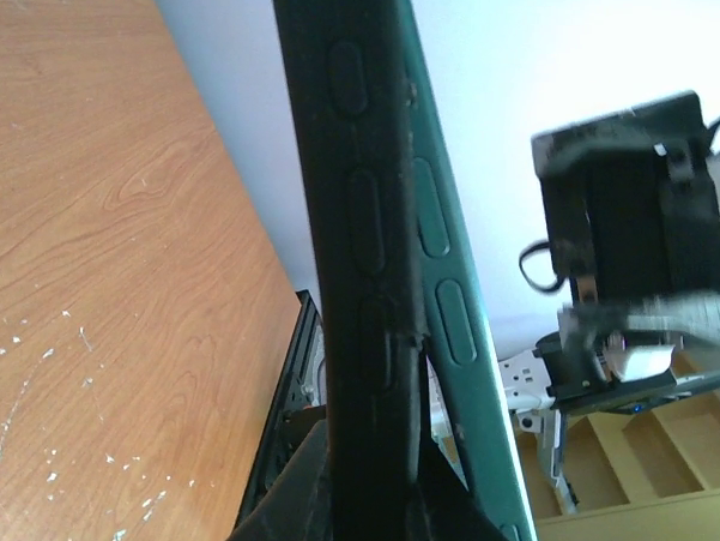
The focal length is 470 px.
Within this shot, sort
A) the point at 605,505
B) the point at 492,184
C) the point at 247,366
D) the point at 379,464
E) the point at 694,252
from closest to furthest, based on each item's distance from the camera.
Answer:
the point at 379,464, the point at 694,252, the point at 247,366, the point at 492,184, the point at 605,505

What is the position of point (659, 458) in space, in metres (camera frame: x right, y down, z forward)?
(2.297, 1.442, 3.536)

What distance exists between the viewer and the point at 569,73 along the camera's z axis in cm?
68.5

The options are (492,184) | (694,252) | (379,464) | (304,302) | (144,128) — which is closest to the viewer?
(379,464)

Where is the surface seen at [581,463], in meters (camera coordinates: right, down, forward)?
(1.766, 1.537, 3.684)

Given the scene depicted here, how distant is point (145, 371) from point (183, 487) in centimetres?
10.8

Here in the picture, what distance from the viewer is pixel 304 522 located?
6.1cm

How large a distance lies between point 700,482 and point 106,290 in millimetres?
4135

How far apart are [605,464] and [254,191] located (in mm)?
3909

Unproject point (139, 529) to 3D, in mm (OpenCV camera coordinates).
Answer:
(-167, 196, 349)

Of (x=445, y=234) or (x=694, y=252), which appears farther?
(x=694, y=252)

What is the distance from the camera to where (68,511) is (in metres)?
0.300

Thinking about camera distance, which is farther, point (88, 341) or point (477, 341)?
point (88, 341)

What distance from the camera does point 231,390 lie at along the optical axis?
530 mm

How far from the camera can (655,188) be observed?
20.7 centimetres

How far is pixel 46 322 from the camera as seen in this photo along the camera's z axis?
0.325 meters

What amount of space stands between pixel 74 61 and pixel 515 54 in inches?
22.01

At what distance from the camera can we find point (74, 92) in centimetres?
42.2

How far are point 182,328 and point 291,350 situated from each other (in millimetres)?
269

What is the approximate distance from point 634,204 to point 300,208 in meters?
0.631

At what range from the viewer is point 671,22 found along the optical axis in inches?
25.73

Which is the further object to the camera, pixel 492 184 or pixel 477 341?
pixel 492 184

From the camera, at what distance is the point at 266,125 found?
0.733 metres
